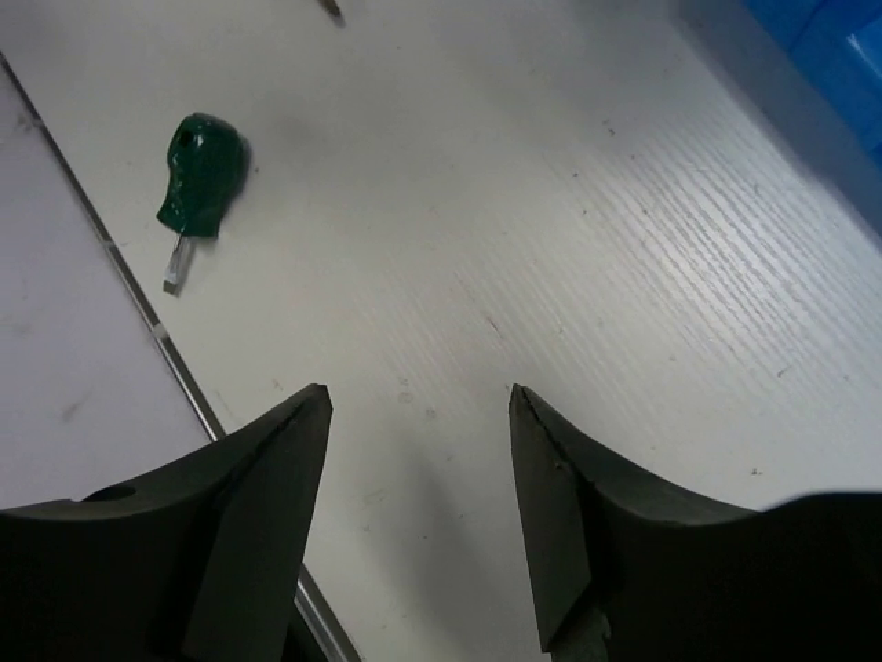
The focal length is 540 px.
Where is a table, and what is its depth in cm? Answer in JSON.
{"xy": [620, 276], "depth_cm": 22.9}
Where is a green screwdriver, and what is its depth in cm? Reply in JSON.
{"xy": [200, 173], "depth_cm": 26.3}
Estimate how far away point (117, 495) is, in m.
0.074
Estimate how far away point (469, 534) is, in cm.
25.3
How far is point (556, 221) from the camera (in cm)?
23.7
